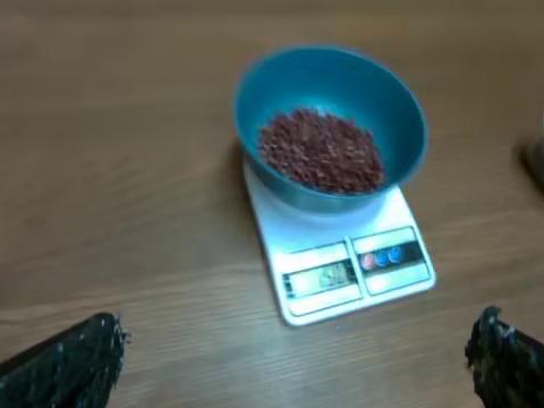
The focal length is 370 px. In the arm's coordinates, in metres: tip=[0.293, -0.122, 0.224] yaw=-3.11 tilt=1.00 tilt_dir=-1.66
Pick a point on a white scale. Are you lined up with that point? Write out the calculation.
White scale: at (349, 261)
Going straight down, the gripper lands at: (248, 392)
Error right in the image ≈ 0.083 m
Error up in the image ≈ 0.108 m
Image right, in the arm's axes = (cos(yaw), sin(yaw)) = (cos(-3.11), sin(-3.11)) = (-1.000, -0.032)
Image up, in the arm's axes = (-sin(yaw), cos(yaw)) = (0.032, -1.000)
Move = error right · image right + error up · image up = 0.083 · (-1.000, -0.032) + 0.108 · (0.032, -1.000) = (-0.080, -0.111) m
Target = tip + move = (0.293, -0.122) + (-0.080, -0.111) = (0.213, -0.233) m
Length of the move = √((-0.080)² + (-0.111)²) = 0.137 m
Lined up (within 0.02 m)? 0.137 ≥ 0.02, so no
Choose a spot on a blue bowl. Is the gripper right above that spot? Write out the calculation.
Blue bowl: at (324, 78)
Going straight down, the gripper lands at: (248, 392)
Error right in the image ≈ 0.051 m
Error up in the image ≈ 0.280 m
Image right, in the arm's axes = (cos(yaw), sin(yaw)) = (cos(-3.11), sin(-3.11)) = (-1.000, -0.032)
Image up, in the arm's axes = (-sin(yaw), cos(yaw)) = (0.032, -1.000)
Move = error right · image right + error up · image up = 0.051 · (-1.000, -0.032) + 0.280 · (0.032, -1.000) = (-0.042, -0.282) m
Target = tip + move = (0.293, -0.122) + (-0.042, -0.282) = (0.251, -0.404) m
Length of the move = √((-0.042)² + (-0.282)²) = 0.285 m
Lined up (within 0.02 m)? 0.285 ≥ 0.02, so no
